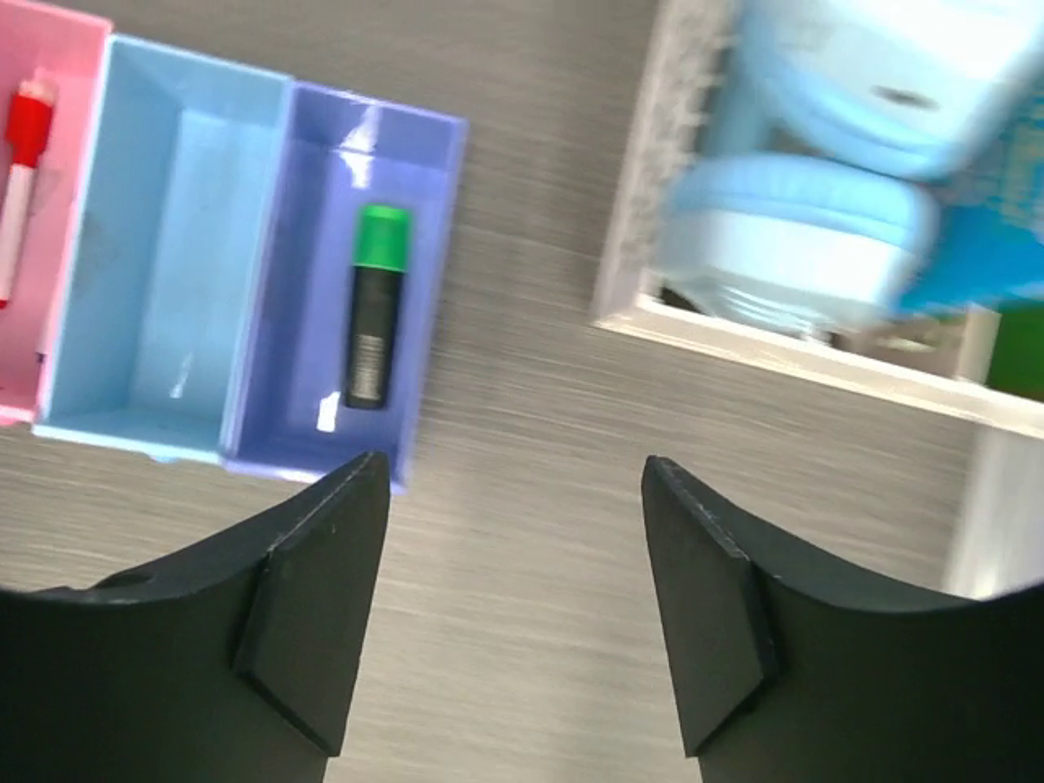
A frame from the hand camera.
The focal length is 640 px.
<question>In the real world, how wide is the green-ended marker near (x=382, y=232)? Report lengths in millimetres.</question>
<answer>Approximately 23mm.</answer>
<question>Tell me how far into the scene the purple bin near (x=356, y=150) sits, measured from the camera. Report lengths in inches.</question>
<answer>Approximately 13.3in.</answer>
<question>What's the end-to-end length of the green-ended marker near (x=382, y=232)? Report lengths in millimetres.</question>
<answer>Approximately 106mm.</answer>
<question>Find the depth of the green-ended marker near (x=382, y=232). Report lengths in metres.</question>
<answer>Approximately 0.328m.</answer>
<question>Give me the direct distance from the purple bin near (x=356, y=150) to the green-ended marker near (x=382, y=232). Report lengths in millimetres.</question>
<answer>Approximately 50mm.</answer>
